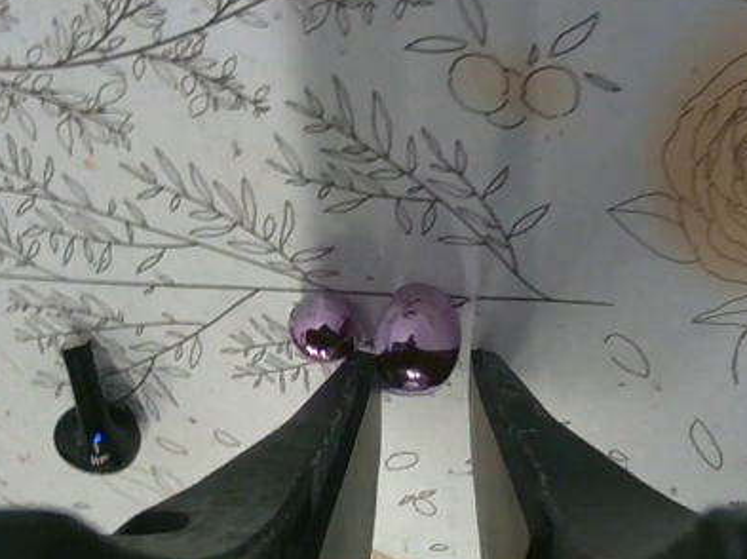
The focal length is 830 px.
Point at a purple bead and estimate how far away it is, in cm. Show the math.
Position in the image: (417, 331)
Edges: (417, 284), (417, 392)
Size in the image = 392 - 284 = 108 px
Real size ≈ 1.9 cm
Distance from the camera = focal length × real size / size in the image = 830 × 1.9 / 108 = 14.6 cm
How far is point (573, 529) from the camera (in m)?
0.071
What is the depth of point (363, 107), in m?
0.127
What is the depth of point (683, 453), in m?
0.152
